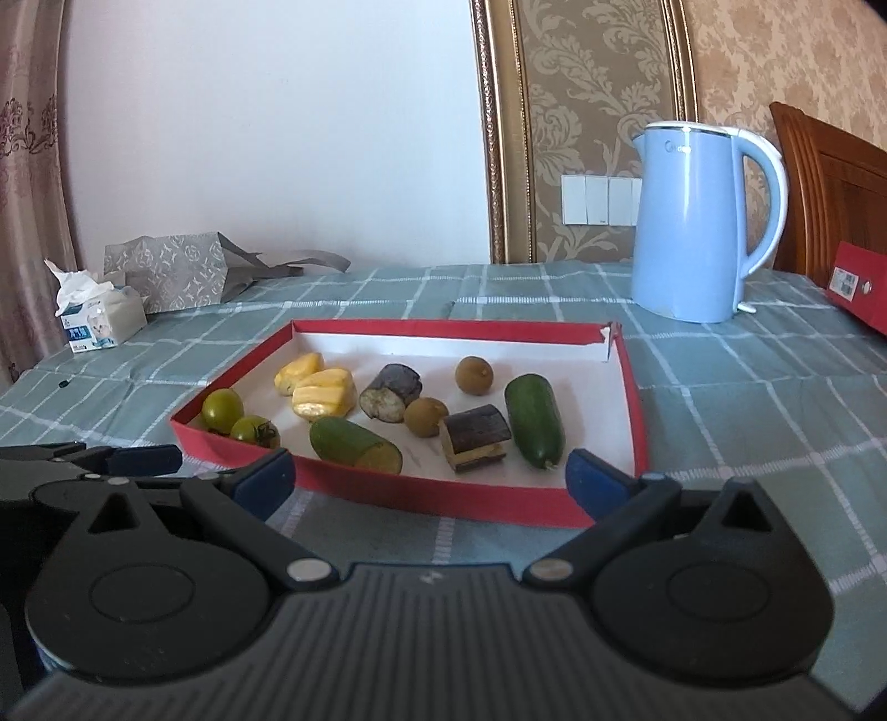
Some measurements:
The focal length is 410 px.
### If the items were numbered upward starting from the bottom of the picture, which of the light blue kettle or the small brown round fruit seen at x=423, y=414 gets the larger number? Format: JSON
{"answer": "the light blue kettle"}

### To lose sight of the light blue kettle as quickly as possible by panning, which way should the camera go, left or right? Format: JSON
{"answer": "left"}

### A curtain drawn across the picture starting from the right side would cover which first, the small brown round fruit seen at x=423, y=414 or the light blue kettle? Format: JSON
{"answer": "the light blue kettle"}

